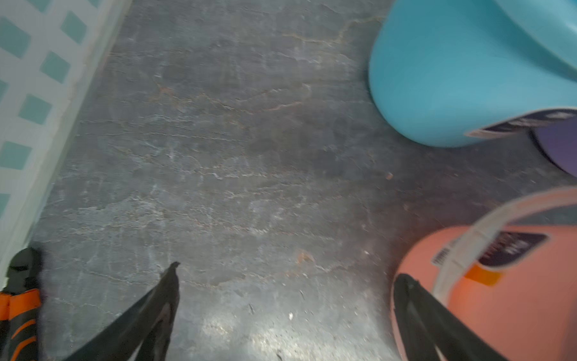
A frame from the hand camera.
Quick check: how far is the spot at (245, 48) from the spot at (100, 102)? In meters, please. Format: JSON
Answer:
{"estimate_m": 0.194}
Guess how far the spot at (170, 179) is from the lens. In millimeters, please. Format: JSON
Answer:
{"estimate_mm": 251}
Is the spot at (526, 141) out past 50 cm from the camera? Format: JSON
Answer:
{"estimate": false}
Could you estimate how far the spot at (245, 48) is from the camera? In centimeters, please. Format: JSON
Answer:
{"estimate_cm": 27.7}
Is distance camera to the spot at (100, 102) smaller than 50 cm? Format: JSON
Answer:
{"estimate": true}
